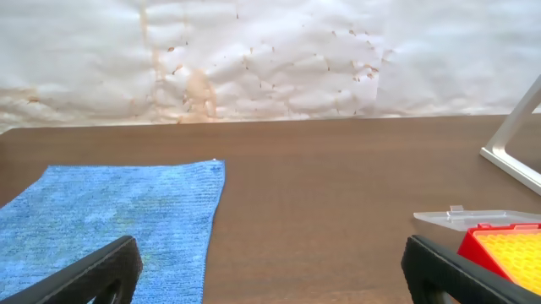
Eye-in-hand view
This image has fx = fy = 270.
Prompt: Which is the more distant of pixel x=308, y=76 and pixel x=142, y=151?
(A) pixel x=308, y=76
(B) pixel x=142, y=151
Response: (A)

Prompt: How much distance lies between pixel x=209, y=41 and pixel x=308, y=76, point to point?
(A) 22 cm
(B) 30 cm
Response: (A)

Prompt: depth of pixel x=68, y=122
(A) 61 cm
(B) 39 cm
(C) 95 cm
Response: (A)

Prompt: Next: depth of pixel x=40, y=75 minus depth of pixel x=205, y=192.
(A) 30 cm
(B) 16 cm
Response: (B)

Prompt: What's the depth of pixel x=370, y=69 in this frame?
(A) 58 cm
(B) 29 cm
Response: (A)

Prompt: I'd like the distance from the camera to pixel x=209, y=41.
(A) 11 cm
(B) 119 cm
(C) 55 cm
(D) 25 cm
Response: (C)

